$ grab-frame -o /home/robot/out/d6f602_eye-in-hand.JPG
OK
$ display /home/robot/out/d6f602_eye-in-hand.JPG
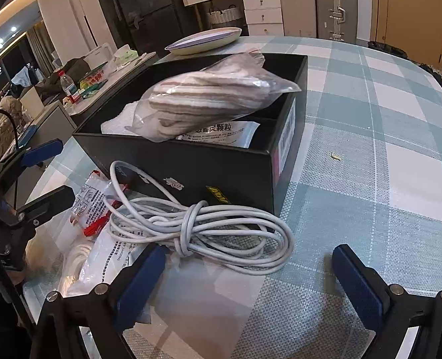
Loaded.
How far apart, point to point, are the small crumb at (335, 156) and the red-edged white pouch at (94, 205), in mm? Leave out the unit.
217

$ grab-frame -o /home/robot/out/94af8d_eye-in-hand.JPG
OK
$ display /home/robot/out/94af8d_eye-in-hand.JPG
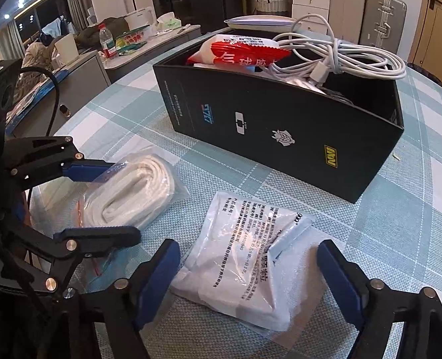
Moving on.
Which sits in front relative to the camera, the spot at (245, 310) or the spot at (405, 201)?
spot at (245, 310)

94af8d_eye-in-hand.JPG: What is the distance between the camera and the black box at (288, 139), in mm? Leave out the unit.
123

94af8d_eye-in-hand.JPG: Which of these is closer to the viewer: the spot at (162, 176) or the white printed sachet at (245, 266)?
white printed sachet at (245, 266)

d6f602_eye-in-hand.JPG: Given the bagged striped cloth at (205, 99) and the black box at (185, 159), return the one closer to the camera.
bagged striped cloth

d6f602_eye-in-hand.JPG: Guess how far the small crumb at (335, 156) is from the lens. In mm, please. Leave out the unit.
155

